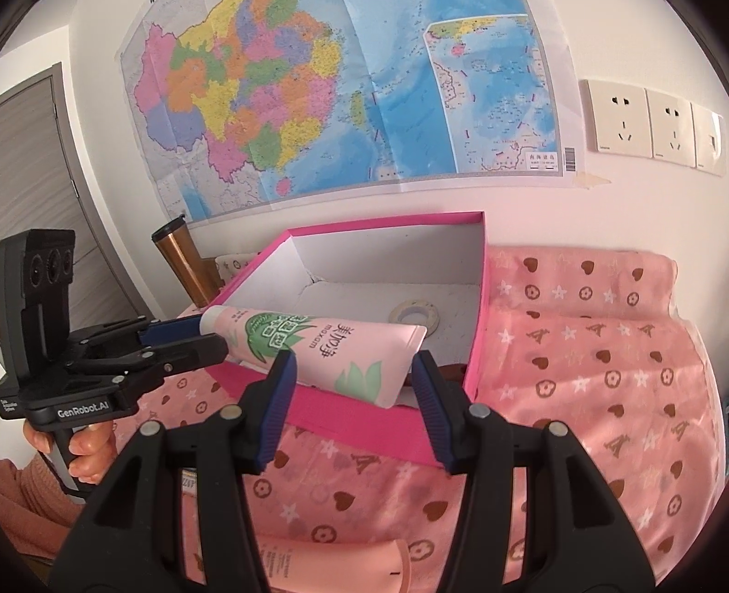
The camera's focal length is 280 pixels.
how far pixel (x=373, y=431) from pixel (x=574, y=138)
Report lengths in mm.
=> It's about 348 mm.
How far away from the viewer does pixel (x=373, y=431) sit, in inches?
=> Roughly 7.3 in from the viewpoint.
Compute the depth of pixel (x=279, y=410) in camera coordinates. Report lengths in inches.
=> It's about 3.4 in away.
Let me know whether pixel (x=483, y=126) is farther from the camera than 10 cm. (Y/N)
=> Y
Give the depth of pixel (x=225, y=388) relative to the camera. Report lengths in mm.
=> Its depth is about 304 mm.
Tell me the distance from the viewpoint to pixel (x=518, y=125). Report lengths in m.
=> Estimated at 0.234 m.
